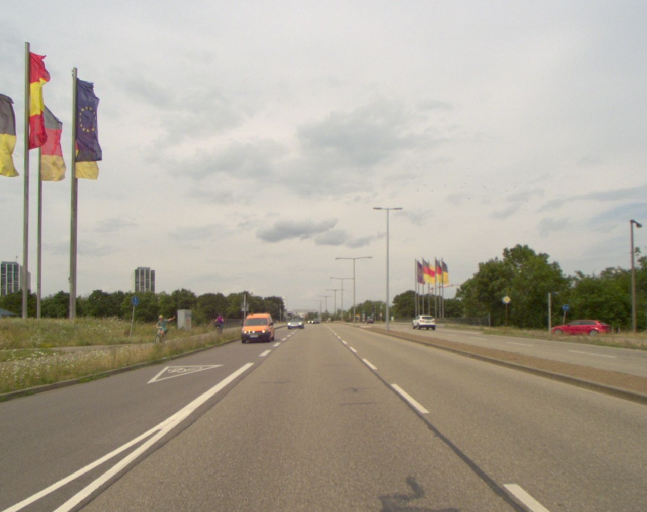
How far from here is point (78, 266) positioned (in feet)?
120

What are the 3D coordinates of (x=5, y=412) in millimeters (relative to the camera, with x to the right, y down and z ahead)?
(-6424, 3128, 8565)

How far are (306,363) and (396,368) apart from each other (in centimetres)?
374

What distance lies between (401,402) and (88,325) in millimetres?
28358

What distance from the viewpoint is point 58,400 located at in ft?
32.2

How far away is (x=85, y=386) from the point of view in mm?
11795

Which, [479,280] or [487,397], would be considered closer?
[487,397]

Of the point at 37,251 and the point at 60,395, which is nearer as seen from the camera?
the point at 60,395

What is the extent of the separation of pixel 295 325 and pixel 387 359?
131ft

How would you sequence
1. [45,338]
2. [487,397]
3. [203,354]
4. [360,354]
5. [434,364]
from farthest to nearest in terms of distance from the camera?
[45,338] > [203,354] > [360,354] > [434,364] > [487,397]

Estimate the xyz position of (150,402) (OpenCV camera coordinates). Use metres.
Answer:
(-3.64, 3.05, 9.11)

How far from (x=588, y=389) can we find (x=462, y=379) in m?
3.09

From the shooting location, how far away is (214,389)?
34.4 ft

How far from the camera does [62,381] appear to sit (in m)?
11.5

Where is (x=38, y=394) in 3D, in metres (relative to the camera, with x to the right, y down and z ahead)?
(-6.82, 3.28, 10.24)

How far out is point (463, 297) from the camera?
64.2 metres

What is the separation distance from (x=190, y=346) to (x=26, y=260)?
54.2ft

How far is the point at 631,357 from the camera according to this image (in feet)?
58.4

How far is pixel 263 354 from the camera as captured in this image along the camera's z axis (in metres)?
19.6

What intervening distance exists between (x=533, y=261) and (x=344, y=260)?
92.4ft

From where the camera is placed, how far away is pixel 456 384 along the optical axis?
420 inches

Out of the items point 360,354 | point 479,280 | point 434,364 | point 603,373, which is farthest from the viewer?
point 479,280

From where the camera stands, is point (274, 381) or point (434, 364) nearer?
point (274, 381)
